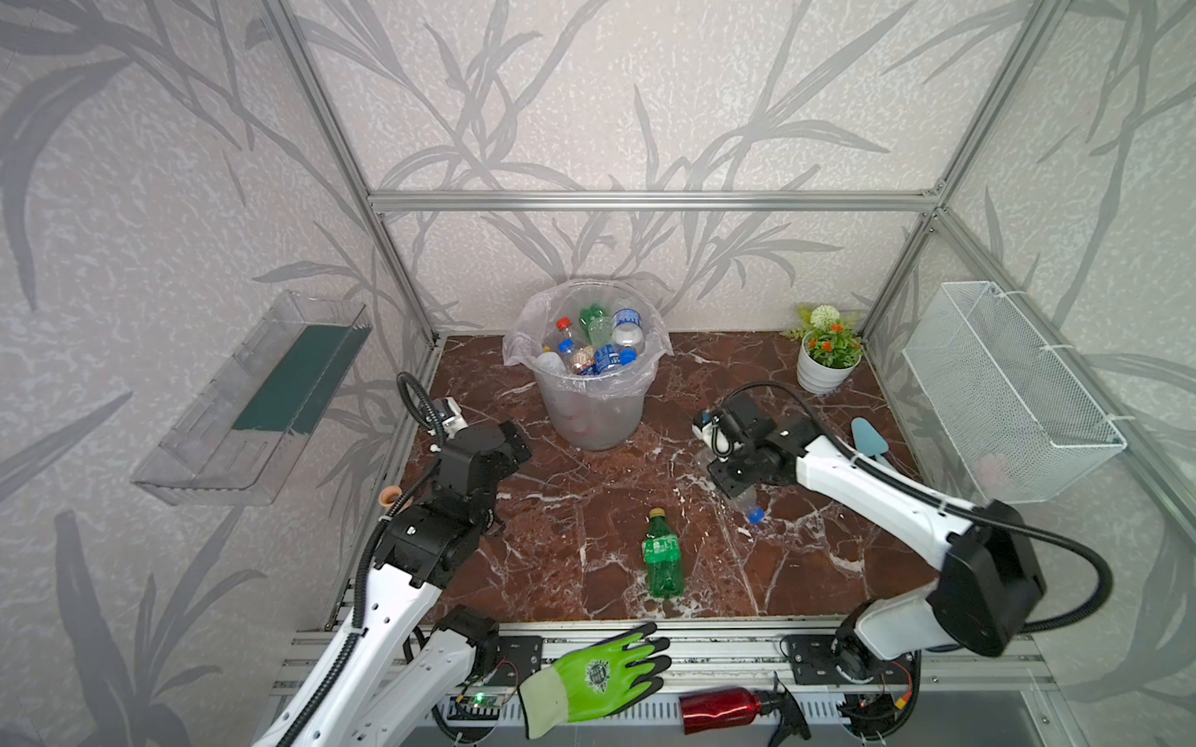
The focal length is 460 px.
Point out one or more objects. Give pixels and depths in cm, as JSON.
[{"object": "potted plant in white pot", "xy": [831, 350], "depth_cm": 98.9}]
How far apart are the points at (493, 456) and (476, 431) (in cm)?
4.3
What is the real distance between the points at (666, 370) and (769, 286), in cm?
34.1
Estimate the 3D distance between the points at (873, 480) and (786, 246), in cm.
71.0
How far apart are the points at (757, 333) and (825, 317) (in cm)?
22.2
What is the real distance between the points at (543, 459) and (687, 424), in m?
0.331
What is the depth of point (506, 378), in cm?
114.2
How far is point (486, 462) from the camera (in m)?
0.523
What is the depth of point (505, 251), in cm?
107.6
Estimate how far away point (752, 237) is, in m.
1.060
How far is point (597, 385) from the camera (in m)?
0.782
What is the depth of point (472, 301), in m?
1.192
